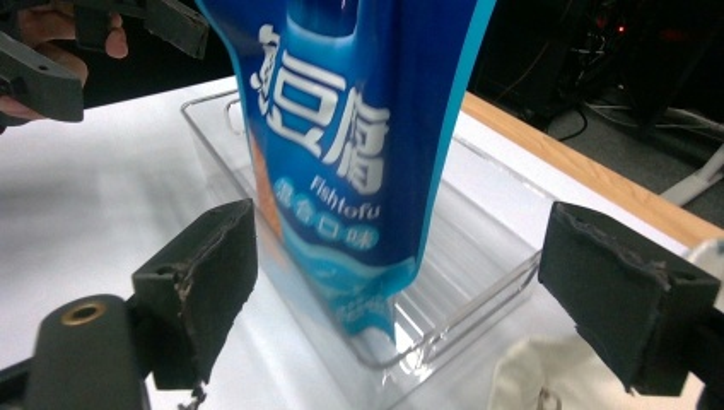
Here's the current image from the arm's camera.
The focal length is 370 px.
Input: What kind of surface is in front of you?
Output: It's a white tabletop with a wood-coloured edge.
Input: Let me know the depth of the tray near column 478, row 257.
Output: The tray near column 478, row 257 appears at a camera distance of 0.291 m.
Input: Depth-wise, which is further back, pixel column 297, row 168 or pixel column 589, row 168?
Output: Given pixel column 297, row 168 and pixel column 589, row 168, the farther one from the lens is pixel column 589, row 168.
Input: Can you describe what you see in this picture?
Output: A blue snack packet labelled Fishtofu stands in or over a clear plastic tray, with black gripper jaws on either side and another gripper and part of a hand at the upper left.
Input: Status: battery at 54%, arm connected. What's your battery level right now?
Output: It's at 54%.
